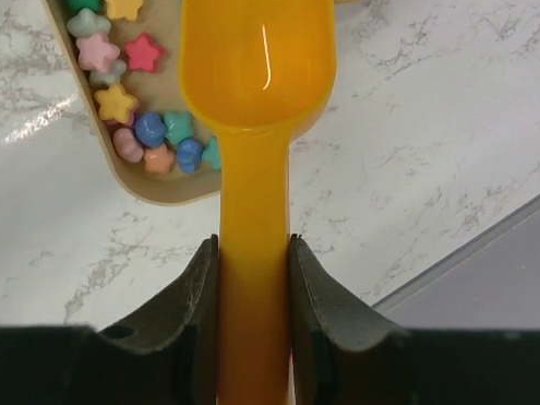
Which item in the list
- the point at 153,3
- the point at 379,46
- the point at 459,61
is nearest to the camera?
the point at 153,3

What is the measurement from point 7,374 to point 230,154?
101 millimetres

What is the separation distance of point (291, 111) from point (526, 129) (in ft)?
1.103

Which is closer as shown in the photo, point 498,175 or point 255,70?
point 255,70

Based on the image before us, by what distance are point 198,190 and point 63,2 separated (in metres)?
0.133

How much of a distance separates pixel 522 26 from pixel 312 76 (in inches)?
11.41

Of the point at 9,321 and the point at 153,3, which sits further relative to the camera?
the point at 9,321

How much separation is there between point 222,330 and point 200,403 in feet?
0.116

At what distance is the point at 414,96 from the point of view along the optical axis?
337 millimetres

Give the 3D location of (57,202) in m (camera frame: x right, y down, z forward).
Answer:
(-0.148, 0.000, 0.294)

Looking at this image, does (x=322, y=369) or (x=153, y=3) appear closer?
(x=322, y=369)

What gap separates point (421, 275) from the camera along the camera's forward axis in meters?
0.427

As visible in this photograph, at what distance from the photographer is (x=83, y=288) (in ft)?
1.077

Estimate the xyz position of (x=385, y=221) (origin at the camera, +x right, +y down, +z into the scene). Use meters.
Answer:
(0.103, 0.016, 0.383)

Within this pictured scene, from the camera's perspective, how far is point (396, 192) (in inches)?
14.69

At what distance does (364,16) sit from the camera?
298mm

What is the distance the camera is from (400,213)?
0.384 meters

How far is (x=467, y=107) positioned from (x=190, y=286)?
33.0 cm

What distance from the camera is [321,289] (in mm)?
98

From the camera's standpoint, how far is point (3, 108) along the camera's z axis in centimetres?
25.9

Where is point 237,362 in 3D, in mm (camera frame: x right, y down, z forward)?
(-9, 44, 118)

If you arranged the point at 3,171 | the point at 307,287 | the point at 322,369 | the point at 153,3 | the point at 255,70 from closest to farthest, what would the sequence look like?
1. the point at 322,369
2. the point at 307,287
3. the point at 255,70
4. the point at 153,3
5. the point at 3,171

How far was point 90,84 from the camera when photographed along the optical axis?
0.811 ft
